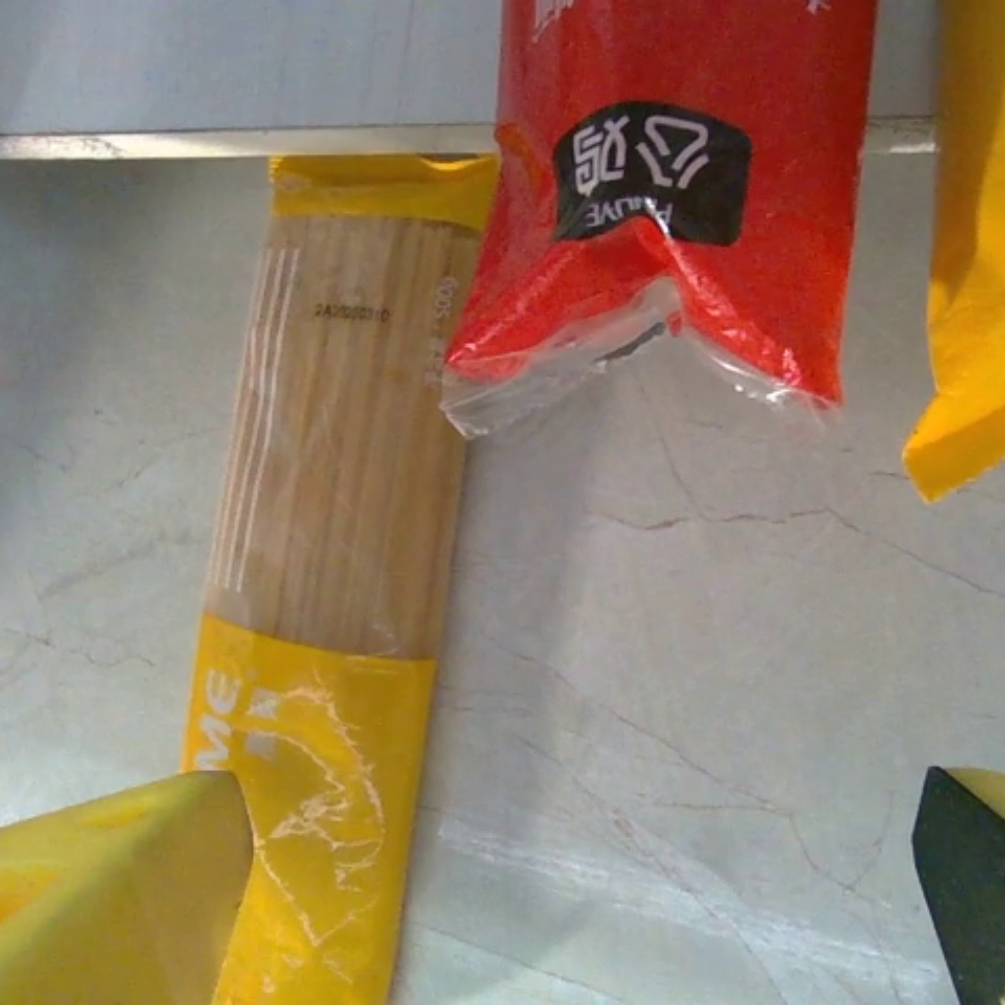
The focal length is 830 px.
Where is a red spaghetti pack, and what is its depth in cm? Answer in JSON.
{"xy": [679, 137], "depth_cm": 13.3}
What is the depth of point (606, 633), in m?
0.25
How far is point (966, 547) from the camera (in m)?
0.22
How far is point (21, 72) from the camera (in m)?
0.24
